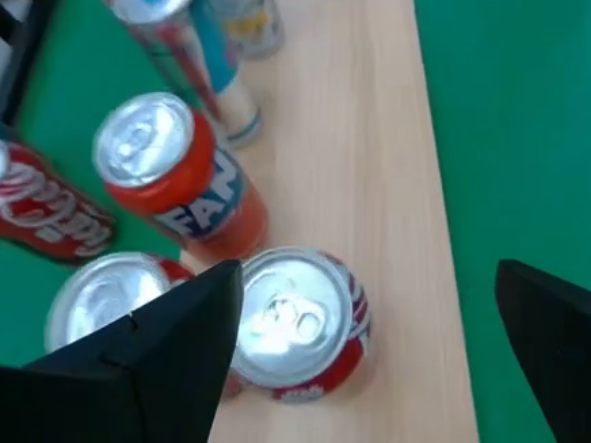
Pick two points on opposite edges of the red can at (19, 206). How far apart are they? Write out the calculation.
Actual size ~ 6.2 cm
Edges: (9, 238), (38, 155)
Size in pixels = sqrt((38 - 9)**2 + (238 - 155)**2) = 88 px
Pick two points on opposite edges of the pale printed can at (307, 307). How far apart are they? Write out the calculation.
Actual size ~ 6.0 cm
Edges: (296, 402), (314, 251)
Size in pixels = sqrt((314 - 296)**2 + (402 - 251)**2) = 152 px
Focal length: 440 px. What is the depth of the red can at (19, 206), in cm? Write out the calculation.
Distance = focal length * actual size / size in pixels = 440 * 6.2 / 88 = 31.0 cm
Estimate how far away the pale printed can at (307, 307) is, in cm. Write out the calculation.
Distance = focal length * actual size / size in pixels = 440 * 6.0 / 152 = 17.4 cm
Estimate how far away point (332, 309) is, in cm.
17.5
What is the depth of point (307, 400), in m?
0.173
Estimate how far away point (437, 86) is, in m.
0.425
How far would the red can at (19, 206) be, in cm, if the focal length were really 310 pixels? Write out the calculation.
Distance = focal length * actual size / size in pixels = 310 * 6.2 / 88 = 21.8 cm
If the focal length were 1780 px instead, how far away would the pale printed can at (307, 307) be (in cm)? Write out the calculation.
Distance = focal length * actual size / size in pixels = 1780 * 6.0 / 152 = 70.3 cm
